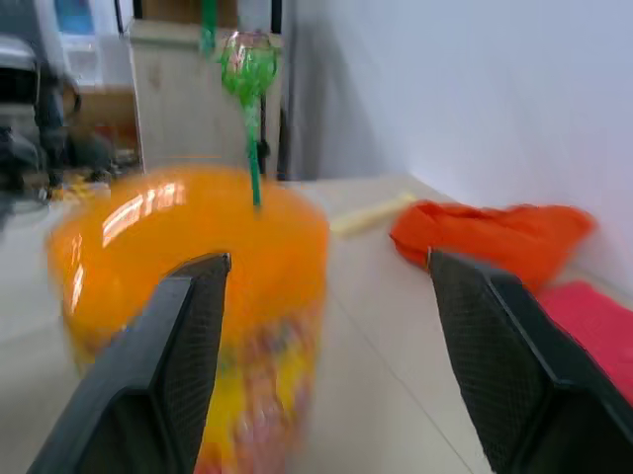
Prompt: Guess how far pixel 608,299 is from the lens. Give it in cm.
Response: It's roughly 46.8 cm from the lens.

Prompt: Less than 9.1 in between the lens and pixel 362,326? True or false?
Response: false

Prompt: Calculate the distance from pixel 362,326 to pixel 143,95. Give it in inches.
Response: I'd say 32.4 in.

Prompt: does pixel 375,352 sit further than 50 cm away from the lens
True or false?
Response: false

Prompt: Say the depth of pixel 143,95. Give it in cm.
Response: 94.5 cm, roughly.

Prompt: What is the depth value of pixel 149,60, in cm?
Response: The depth is 92.1 cm.

